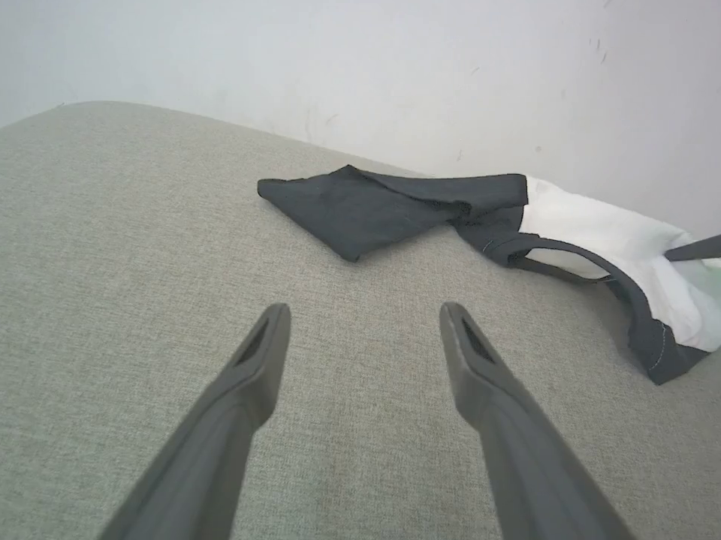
### Find the distance between the white wall at x=426, y=75 and the camera. Reply in plain English.
The depth at the white wall at x=426, y=75 is 556 millimetres.

### What's the as-the-crow-flies distance from the white fabric at x=577, y=217 to the white wall at x=426, y=75? Reply in plain English.
Taking depth into account, the white fabric at x=577, y=217 and the white wall at x=426, y=75 are 349 millimetres apart.

### Between the surface at x=346, y=40 and the shirt at x=351, y=215, which is at greater depth? Reply in plain English.
Between the surface at x=346, y=40 and the shirt at x=351, y=215, the more distant from the lens is the surface at x=346, y=40.

### Which lies at a shorter distance from the camera: the white fabric at x=577, y=217 or the surface at x=59, y=70? Reply in plain English.
Of the white fabric at x=577, y=217 and the surface at x=59, y=70, the one in front from the camera's view is the white fabric at x=577, y=217.

